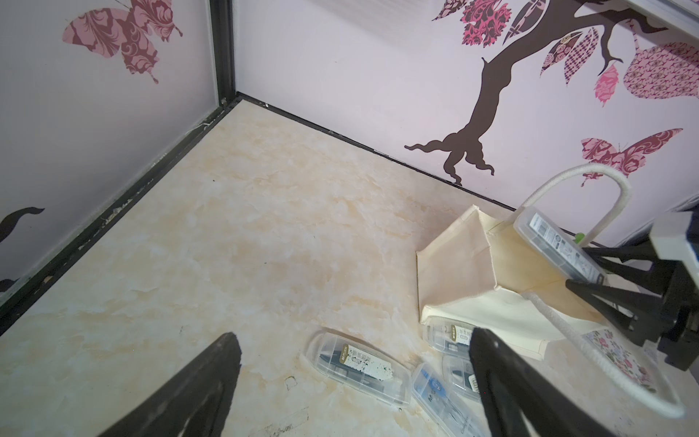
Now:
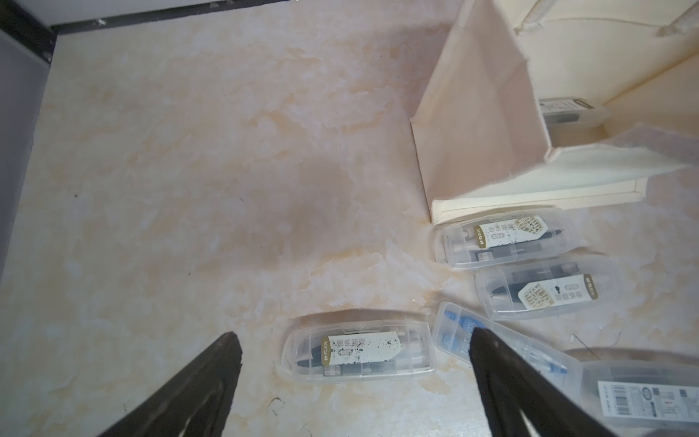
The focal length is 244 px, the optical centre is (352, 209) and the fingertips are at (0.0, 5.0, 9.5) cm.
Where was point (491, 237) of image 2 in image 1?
[459, 336]
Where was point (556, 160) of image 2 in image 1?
[499, 290]
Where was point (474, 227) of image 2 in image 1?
[451, 325]
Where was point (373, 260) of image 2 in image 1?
[383, 315]
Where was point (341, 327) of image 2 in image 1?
[356, 344]
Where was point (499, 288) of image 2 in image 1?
[457, 371]
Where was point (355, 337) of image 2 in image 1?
[364, 353]
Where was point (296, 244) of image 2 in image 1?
[339, 280]
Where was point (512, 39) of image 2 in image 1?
[484, 235]
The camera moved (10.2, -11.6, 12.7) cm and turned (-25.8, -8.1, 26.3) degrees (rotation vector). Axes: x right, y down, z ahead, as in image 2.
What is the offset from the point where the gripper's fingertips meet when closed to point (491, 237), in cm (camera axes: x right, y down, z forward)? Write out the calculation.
Match in image 1: (459, 336)
Lens distortion: small, but non-square pixels can throw off triangulation
Depth by eye ~ 24.2 cm
Right of the camera ~ 13.8 cm
Down from the camera ~ 2.6 cm
From the fingertips = (right, down, depth) - fingertips = (13.8, 2.6, 24.2) - (0.0, 5.0, 9.5) = (13.8, -2.4, 14.7) cm
Would closing now pinch that exact spot? no
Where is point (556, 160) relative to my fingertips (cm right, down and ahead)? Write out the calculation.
Match in image 1: (499, 290)
Lens distortion: small, but non-square pixels can throw off triangulation
Depth by eye ~ 13.8 cm
Right of the camera ~ 11.5 cm
Down from the camera ~ -2.6 cm
From the fingertips = (right, down, depth) - fingertips = (11.5, -2.6, 13.8) - (0.0, 5.0, 9.5) = (11.5, -7.6, 4.3) cm
Would closing now pinch that exact spot? no
